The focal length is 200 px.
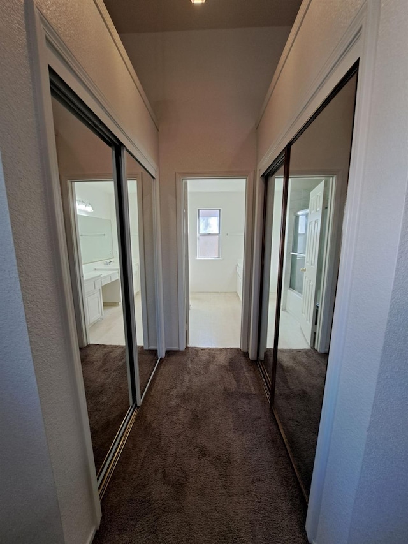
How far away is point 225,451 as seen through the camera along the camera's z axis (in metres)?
1.41

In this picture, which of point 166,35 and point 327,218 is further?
point 166,35

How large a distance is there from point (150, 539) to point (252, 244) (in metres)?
2.27

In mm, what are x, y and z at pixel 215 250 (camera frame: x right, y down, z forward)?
(333, -612, 5688)

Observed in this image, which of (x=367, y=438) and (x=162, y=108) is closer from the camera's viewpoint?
(x=367, y=438)

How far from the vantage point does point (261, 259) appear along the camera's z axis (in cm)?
225

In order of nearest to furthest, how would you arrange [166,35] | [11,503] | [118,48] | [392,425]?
[392,425], [11,503], [118,48], [166,35]

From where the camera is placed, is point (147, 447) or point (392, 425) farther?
point (147, 447)

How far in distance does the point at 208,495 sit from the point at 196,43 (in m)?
3.75

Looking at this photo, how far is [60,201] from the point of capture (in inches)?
30.4

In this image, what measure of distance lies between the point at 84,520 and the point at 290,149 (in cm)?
240

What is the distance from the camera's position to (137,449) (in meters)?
1.42

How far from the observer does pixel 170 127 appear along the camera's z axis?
2.19 m

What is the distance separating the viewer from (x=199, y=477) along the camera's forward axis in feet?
4.12

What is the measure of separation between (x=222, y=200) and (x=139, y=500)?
5.35 metres

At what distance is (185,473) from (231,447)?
14.1 inches

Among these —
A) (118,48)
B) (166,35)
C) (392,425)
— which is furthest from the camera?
(166,35)

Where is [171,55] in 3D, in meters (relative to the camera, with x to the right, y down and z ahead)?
(-0.34, -2.25, 2.10)

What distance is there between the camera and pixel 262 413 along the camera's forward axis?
173 centimetres

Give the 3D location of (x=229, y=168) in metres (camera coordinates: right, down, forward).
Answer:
(0.28, -1.15, 2.22)

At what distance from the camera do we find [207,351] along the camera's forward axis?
266 cm

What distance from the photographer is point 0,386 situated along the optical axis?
0.69 m

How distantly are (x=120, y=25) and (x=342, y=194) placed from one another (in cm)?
277
